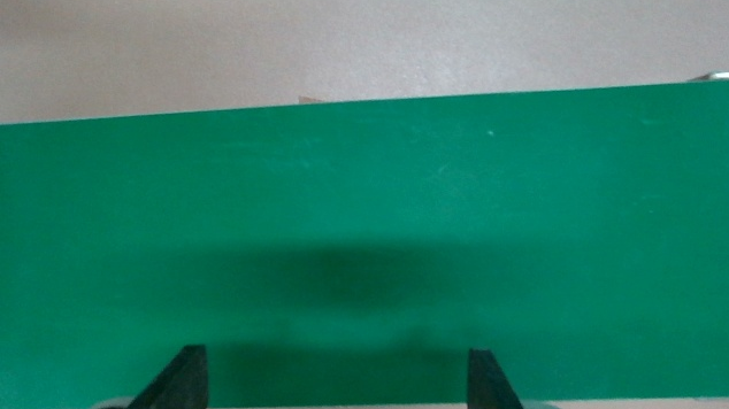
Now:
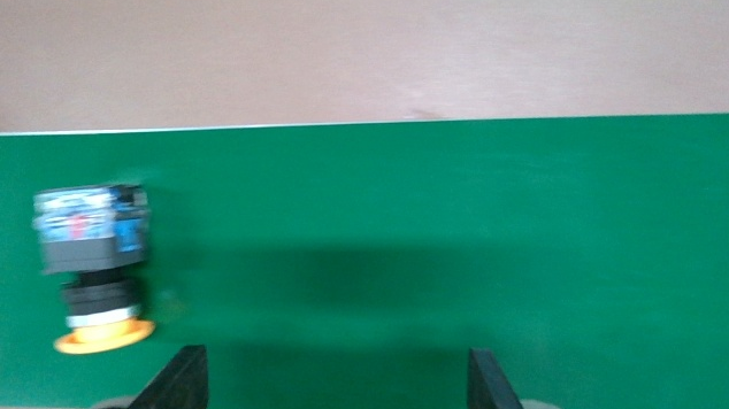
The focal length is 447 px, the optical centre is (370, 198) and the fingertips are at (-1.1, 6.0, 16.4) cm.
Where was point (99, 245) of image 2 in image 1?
out of view
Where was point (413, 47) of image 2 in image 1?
[299, 35]
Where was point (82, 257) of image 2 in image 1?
out of view
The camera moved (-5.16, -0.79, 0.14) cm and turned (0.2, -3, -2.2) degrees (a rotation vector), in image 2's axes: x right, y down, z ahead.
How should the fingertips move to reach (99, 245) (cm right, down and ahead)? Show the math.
In image 1: out of view, so can't triangulate
Depth by eye ~ 21.1 cm
Right of the camera ~ -13.0 cm
Down from the camera ~ 2.2 cm
Offset = (right, down, depth) - fingertips = (-13.0, 2.2, 21.1) - (-1.1, 6.0, 16.4) = (-11.9, -3.8, 4.7) cm
Between the fingers? no
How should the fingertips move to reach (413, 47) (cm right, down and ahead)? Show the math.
In image 1: (299, 35)
Lens distortion: small
With the camera's turn undone = (299, 35) rotated by (-0.2, 3, 2.2) degrees = (329, 36)
Disparity in x = 329 - 413 = -84 px
Pixels from centre = 329 - 370 = -41 px
Depth = (focal length * move right - pixels from centre * move ahead) / disparity = (447 * (-5.16) - (-41) * 0.14) / (-84) = (-2306.52 - (-5.74)) / (-84) = -2300.78 / (-84) = 27.4 cm
Right of the camera = (x - centre x) * depth / focal length = (413 - 370) * 27.4 / 447 = 2.6 cm
Down from the camera = (y - centre y) * depth / focal length = (47 - 198) * 27.4 / 447 = -9.3 cm
Offset = (right, down, depth) - fingertips = (2.6, -9.3, 27.4) - (-1.1, 6.0, 16.4) = (3.7, -15.3, 11.0) cm
Between the fingers? no
